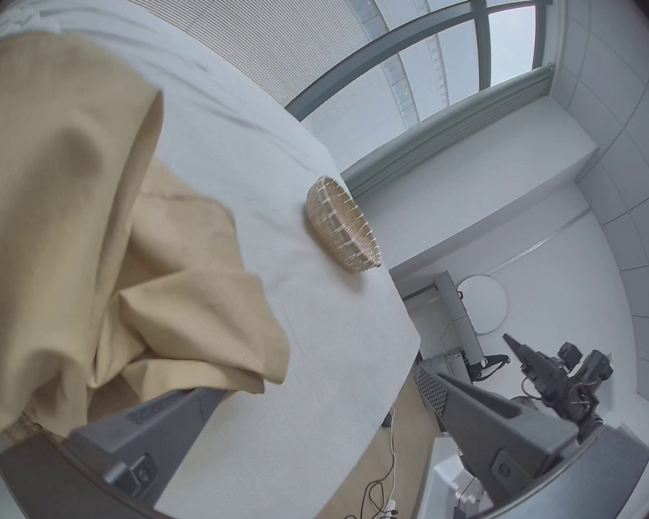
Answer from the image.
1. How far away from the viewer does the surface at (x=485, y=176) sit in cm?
146
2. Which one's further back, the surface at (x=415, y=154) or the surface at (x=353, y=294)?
surface at (x=415, y=154)
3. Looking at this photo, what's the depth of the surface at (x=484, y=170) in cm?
147
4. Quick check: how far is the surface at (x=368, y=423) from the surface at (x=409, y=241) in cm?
169
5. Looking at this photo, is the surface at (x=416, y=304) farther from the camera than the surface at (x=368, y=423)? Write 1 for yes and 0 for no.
1
